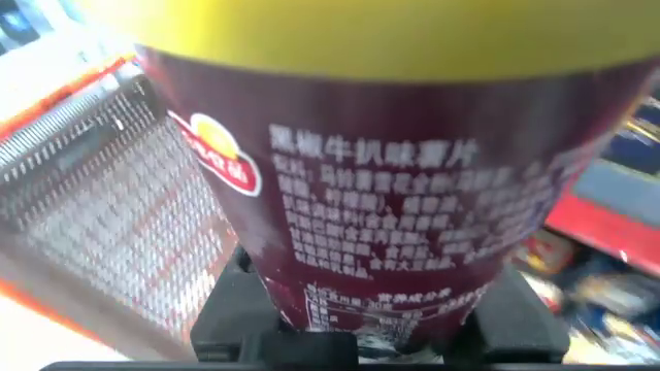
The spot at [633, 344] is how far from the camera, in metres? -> 0.540 m
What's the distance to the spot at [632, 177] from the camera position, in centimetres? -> 39.2 cm
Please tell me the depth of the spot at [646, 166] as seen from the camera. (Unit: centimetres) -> 38.1 cm
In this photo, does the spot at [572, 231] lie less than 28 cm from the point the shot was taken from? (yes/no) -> No
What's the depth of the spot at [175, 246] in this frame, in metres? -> 0.450 m
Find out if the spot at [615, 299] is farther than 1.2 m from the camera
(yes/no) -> No
